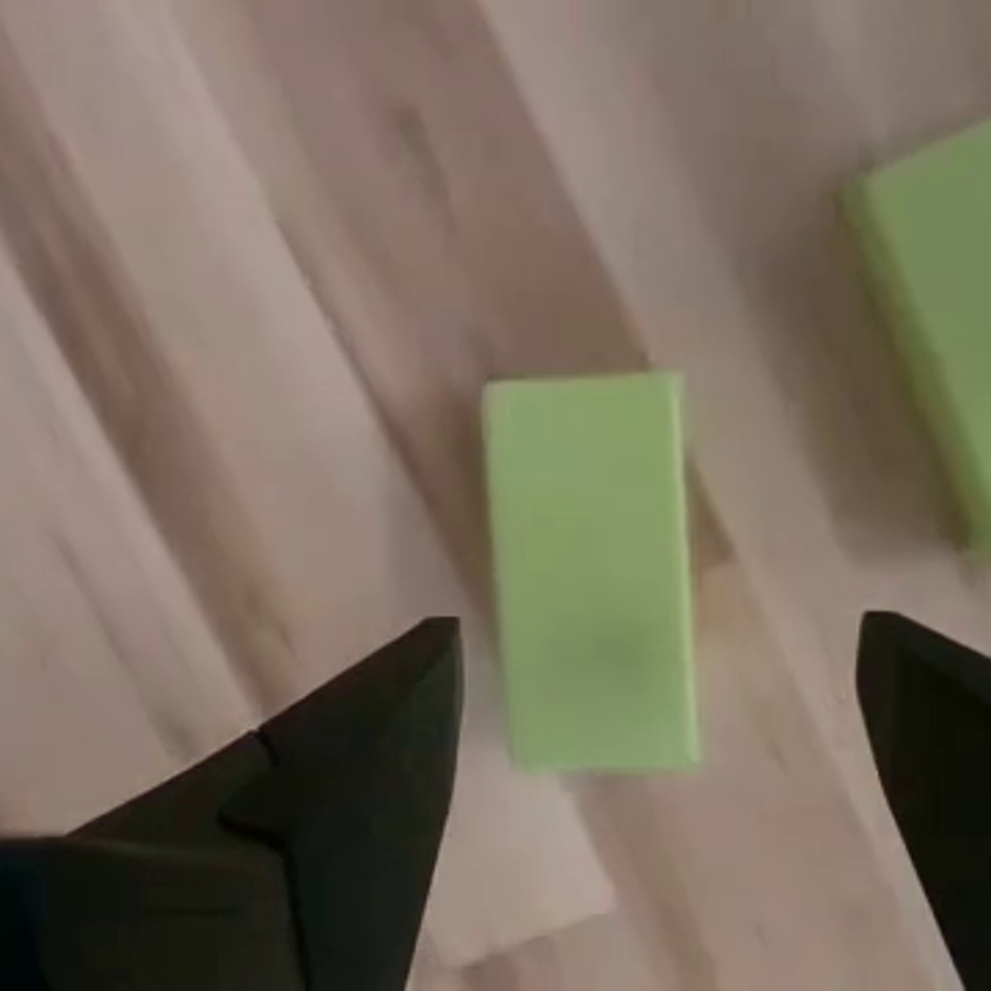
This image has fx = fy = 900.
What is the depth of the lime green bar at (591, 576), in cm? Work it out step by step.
True size ≈ 6.2 cm
Endpoints: (579, 378), (603, 770)
Size in the image = √((603 - 579)² + (770 - 378)²) = 393 px
Distance = focal length · true size / size in the image = 900 · 6.2 / 393 = 14.2 cm
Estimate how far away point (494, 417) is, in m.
0.137
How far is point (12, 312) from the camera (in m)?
0.157
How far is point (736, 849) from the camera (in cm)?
16.1
